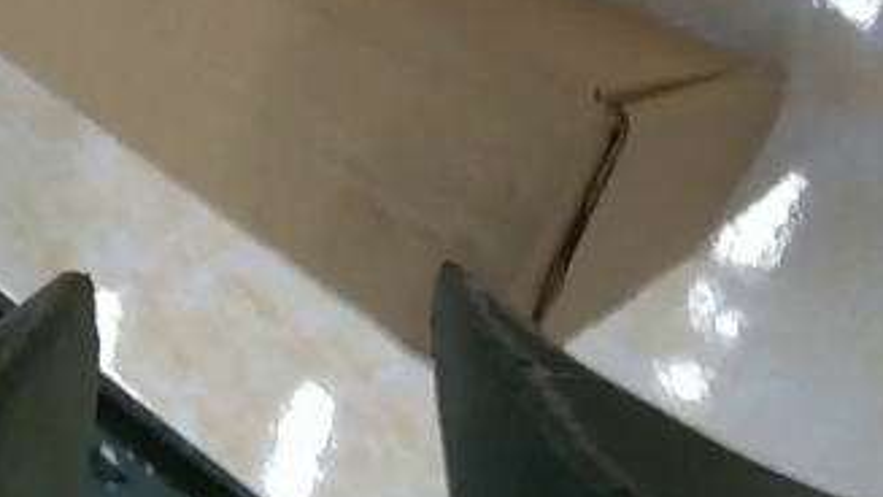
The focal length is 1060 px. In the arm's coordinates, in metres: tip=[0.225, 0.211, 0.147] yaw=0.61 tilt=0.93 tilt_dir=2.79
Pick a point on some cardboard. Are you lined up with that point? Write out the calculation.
Cardboard: pixel (398, 103)
Where the gripper would land if it went straight down: (421, 234)
Gap right in the image ~ -0.005 m
Gap up in the image ~ 0.022 m
Image right, in the arm's axes = (cos(yaw), sin(yaw)) = (cos(0.61), sin(0.61)) = (0.820, 0.573)
Image up, in the arm's axes = (-sin(yaw), cos(yaw)) = (-0.573, 0.820)
Move = gap right * image right + gap up * image up = -0.005 * (0.820, 0.573) + 0.022 * (-0.573, 0.820) = (-0.017, 0.015) m
Target = tip + move = (0.225, 0.211) + (-0.017, 0.015) = (0.208, 0.226) m
Length of the move = sqrt((-0.017)**2 + 0.015**2) = 0.023 m
Lined up (within 0.02 m)? 0.023 >= 0.02, so no
